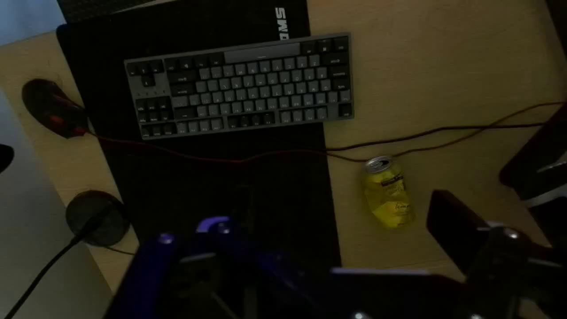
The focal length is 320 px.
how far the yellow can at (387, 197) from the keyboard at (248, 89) ~294 millimetres
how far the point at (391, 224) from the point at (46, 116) ~618 millimetres
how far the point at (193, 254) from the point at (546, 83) ~638 millimetres
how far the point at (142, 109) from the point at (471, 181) ~592 millimetres
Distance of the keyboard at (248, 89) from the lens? ~531 millimetres
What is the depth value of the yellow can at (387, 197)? ~548 millimetres
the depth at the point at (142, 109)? ~553 millimetres
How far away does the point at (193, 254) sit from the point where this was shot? ~110 millimetres
